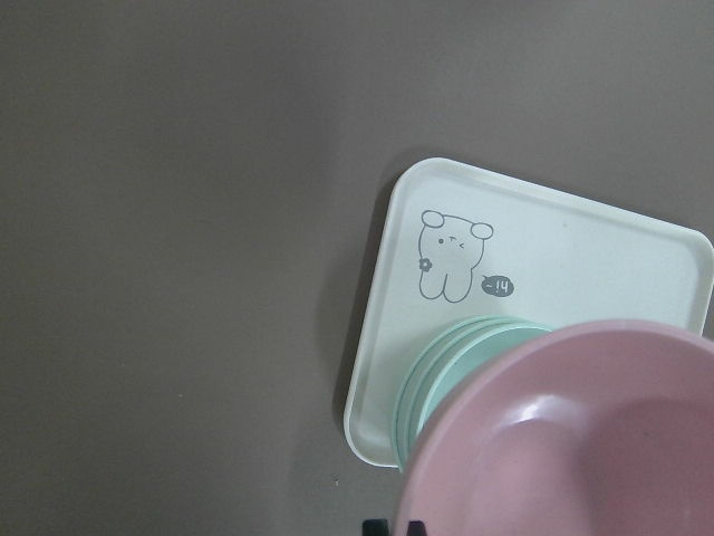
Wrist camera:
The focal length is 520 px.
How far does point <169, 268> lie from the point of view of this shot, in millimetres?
Approx. 325 mm
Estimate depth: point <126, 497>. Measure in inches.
Approx. 13.0 in
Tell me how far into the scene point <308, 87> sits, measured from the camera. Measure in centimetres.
Approx. 33.9 cm
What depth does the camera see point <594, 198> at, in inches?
Approx. 16.3 in
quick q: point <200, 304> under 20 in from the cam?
Yes
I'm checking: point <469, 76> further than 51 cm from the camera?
No
